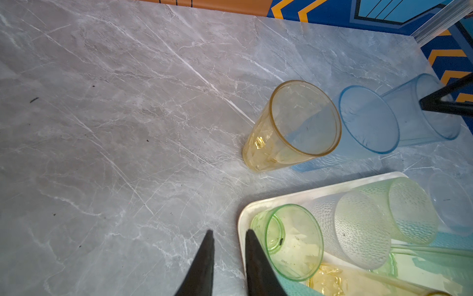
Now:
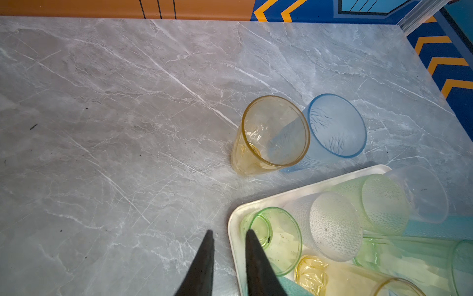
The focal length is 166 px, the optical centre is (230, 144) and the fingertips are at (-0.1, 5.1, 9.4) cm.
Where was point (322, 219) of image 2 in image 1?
[339, 224]
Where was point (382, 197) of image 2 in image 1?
[410, 202]
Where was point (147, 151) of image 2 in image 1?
[155, 137]
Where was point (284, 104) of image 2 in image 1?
[313, 91]
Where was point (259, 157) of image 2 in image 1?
[288, 144]
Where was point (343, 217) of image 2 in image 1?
[366, 222]
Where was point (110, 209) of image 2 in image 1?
[111, 195]
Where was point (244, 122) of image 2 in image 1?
[271, 106]
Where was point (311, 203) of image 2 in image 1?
[336, 202]
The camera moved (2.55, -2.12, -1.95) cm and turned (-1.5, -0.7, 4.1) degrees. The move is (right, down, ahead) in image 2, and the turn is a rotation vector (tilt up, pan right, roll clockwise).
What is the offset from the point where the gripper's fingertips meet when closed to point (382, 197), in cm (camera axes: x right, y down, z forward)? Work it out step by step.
In image 1: (410, 202)
Lens distortion: small
Corrected for the turn = (410, 202) rotated by (1.5, 0.7, -4.1) degrees = (417, 185)
Shift in x = 417 - 382 = 35 px
Pixels from centre = 417 - 230 = 187 px
Depth = (focal length * move right - pixels from centre * move ahead) / shift = (166 * 2.55 - 187 * (-1.95)) / 35 = (423.3 - (-364.65)) / 35 = 787.95 / 35 = 22.5 cm
Right of the camera ~ 20.6 cm
Down from the camera ~ 6.7 cm
From the fingertips = (right, down, depth) - fingertips = (20.6, 6.7, 22.5) - (-0.1, 5.1, 9.4) = (20.7, 1.6, 13.1) cm
Between the fingers? no
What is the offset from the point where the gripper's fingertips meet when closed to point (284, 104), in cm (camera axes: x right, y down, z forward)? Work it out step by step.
In image 1: (313, 91)
Lens distortion: small
Corrected for the turn = (313, 91) rotated by (1.5, 0.7, -4.1) degrees = (312, 80)
Shift in x = 312 - 284 = 28 px
Pixels from centre = 312 - 230 = 82 px
Depth = (focal length * move right - pixels from centre * move ahead) / shift = (166 * 2.55 - 82 * (-1.95)) / 28 = (423.3 - (-159.9)) / 28 = 583.2 / 28 = 20.8 cm
Right of the camera ~ 6.8 cm
Down from the camera ~ -4.7 cm
From the fingertips = (right, down, depth) - fingertips = (6.8, -4.7, 20.8) - (-0.1, 5.1, 9.4) = (6.9, -9.8, 11.4) cm
Between the fingers? no
